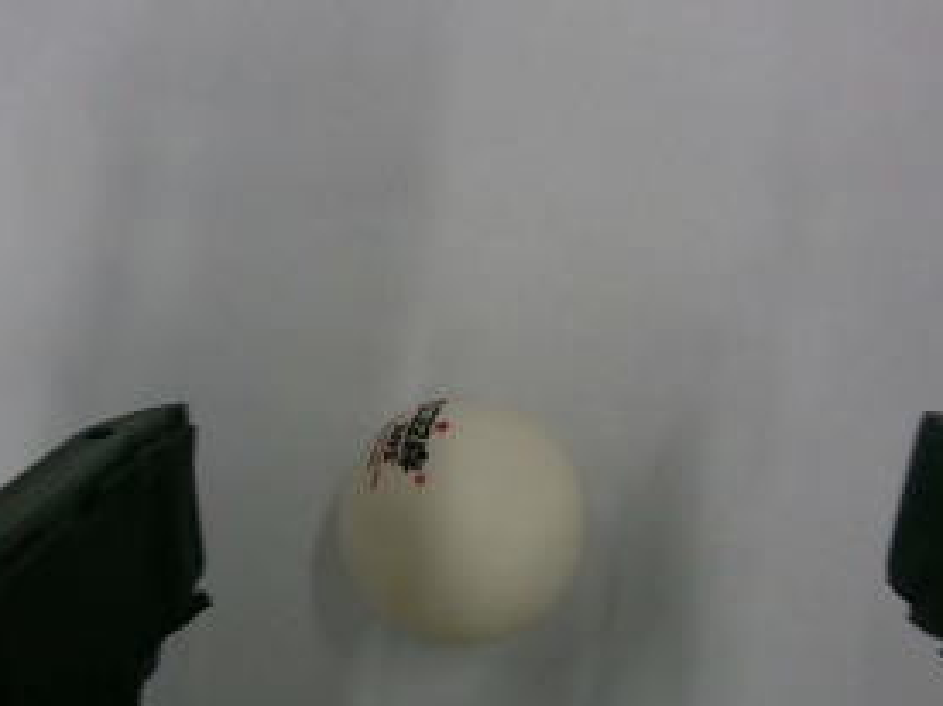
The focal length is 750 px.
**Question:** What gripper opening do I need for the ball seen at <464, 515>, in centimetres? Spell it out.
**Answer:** Four centimetres.

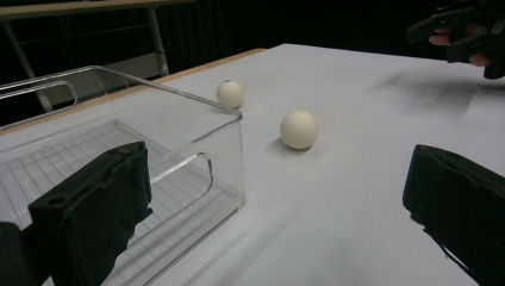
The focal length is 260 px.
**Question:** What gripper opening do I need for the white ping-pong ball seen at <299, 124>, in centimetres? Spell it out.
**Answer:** Four centimetres.

